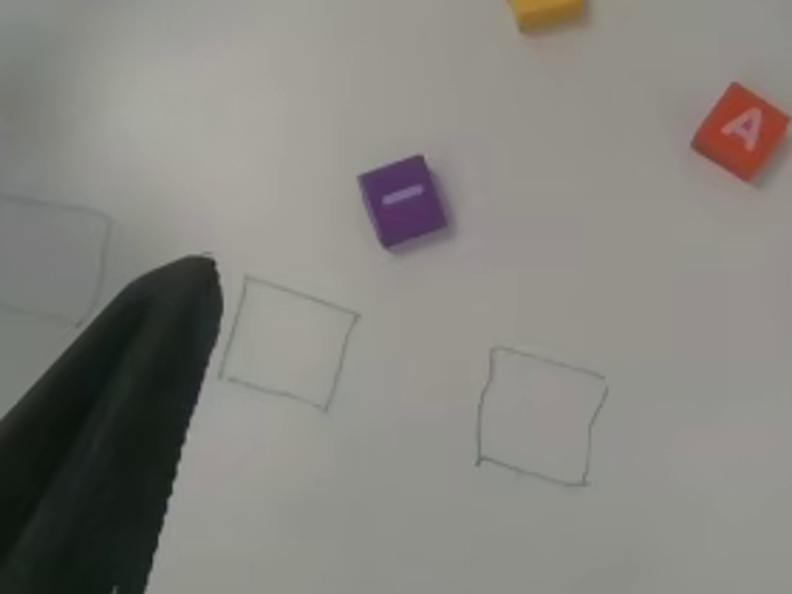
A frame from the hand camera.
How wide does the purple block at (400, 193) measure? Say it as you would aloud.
Three centimetres.
